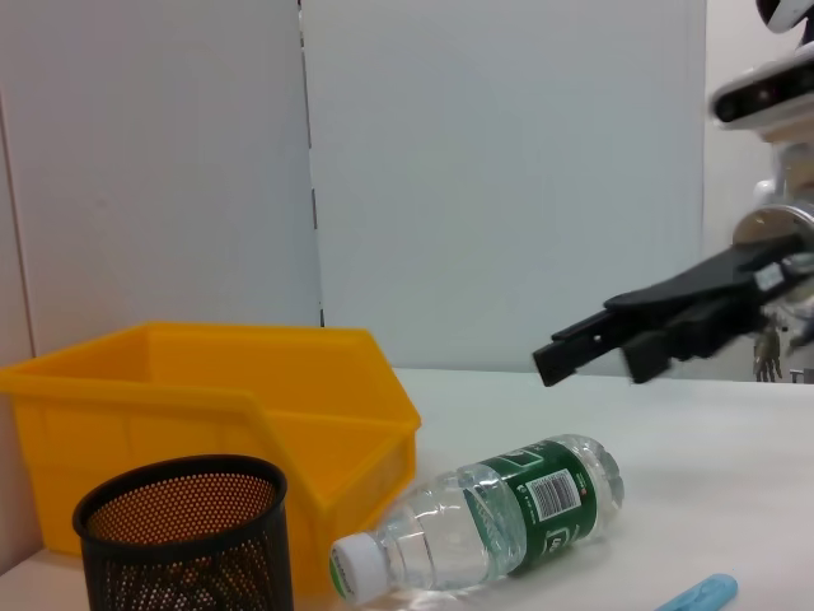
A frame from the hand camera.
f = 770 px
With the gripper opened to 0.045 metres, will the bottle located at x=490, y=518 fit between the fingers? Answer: no
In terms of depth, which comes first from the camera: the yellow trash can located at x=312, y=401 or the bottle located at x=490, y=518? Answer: the bottle
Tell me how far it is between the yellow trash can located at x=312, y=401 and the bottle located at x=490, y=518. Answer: 17.2 centimetres
